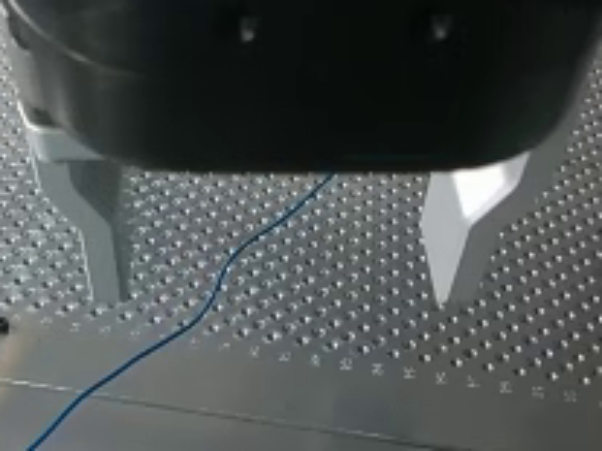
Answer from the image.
what is distance of the spot at (27, 318) to the camera
[centimeters] Digits only.
57.0
is the spot at (71, 394) more distant from the lens than the spot at (196, 286)
Yes or no?
No.
Checking: how far is the spot at (303, 318) from my camera right now in centimeters? Digits only.
59.9
How far away from the viewer does the spot at (321, 289) sit in centimeters? Digits only.
62.6
camera to the spot at (271, 321) distance pls
[centimeters] Digits only.
59.4
Give me the depth of the spot at (196, 245). [centimeters] Digits only.
64.7
